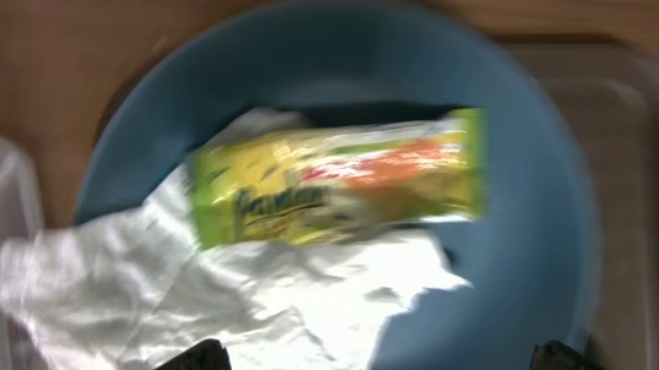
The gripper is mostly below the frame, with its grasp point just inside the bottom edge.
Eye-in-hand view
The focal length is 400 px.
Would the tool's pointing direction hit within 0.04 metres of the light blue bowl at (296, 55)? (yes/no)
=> no
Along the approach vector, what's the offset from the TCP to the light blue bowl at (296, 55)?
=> approximately 4.3 inches
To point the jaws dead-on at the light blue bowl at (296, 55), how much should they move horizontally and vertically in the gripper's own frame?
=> left 1.4 inches, up 2.4 inches
